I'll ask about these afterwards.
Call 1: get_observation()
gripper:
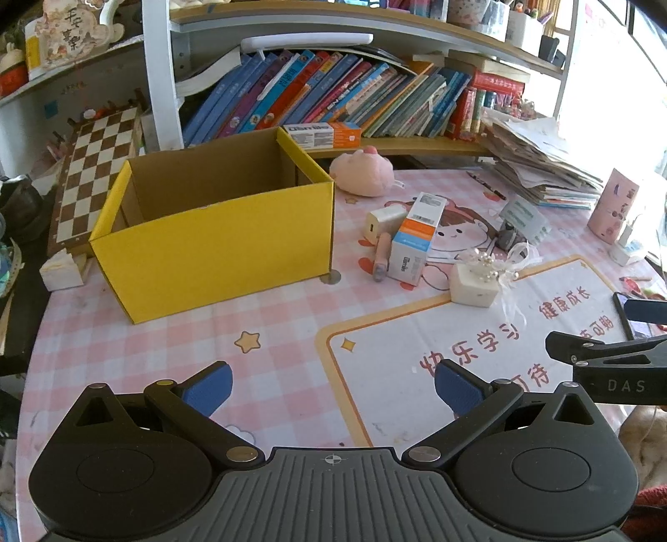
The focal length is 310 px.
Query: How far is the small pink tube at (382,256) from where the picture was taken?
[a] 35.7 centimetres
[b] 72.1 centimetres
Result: a
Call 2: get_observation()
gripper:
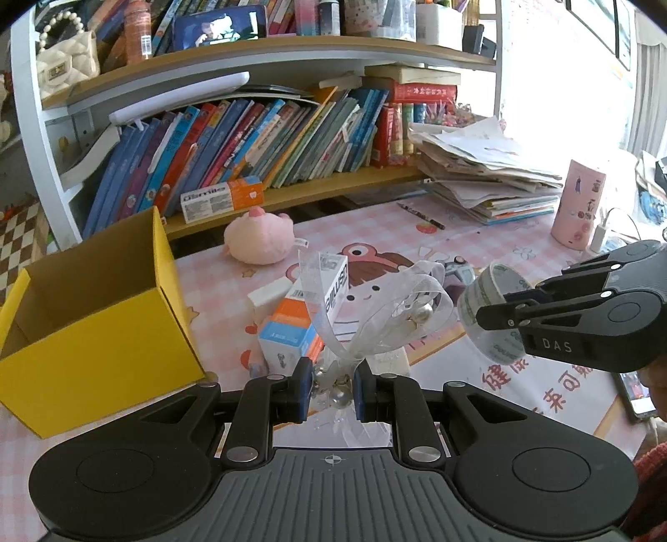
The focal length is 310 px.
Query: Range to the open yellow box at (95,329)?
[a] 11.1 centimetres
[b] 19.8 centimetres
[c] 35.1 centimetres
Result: b
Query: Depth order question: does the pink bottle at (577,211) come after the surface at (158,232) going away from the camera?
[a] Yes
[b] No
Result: a
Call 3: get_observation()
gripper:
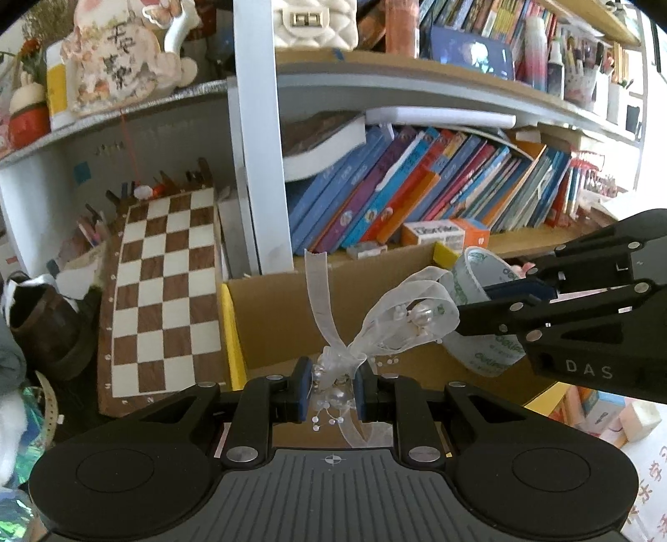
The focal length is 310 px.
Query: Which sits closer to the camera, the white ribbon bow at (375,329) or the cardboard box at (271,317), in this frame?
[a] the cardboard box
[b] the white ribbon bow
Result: b
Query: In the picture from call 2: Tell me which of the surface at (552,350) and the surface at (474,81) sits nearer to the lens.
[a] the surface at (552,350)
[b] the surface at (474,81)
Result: a
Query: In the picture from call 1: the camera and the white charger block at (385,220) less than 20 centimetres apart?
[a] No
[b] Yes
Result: a
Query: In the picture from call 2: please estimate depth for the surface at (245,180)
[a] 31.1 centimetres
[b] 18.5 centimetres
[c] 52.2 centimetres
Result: c
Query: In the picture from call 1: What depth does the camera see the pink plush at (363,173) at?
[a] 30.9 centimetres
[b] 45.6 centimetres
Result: b
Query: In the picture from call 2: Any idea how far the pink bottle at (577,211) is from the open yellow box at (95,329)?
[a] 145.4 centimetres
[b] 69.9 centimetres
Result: b
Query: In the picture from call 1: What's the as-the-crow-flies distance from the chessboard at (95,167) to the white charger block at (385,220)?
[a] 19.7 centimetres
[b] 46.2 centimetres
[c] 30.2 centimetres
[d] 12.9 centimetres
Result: b
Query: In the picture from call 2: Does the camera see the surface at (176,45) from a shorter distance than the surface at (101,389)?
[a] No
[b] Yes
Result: a
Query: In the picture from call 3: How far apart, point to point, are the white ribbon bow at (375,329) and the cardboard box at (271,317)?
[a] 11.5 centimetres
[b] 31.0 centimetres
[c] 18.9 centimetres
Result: c
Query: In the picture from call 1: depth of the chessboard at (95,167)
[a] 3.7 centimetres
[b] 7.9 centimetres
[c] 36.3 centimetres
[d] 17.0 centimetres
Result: c
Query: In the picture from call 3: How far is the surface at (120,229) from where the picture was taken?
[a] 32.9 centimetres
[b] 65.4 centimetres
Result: a
